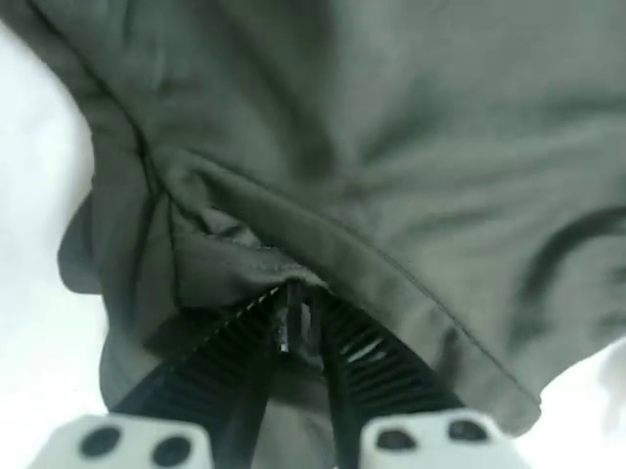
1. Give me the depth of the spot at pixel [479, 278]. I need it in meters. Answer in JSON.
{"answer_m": 0.137}
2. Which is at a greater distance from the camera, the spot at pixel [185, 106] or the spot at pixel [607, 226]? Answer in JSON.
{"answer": "spot at pixel [607, 226]"}
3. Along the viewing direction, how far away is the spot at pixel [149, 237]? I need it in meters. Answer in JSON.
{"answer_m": 0.122}
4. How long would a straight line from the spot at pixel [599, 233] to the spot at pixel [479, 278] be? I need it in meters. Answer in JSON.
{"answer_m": 0.040}
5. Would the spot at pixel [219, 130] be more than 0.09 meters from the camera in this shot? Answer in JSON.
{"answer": true}
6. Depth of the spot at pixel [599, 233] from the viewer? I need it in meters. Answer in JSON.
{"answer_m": 0.138}
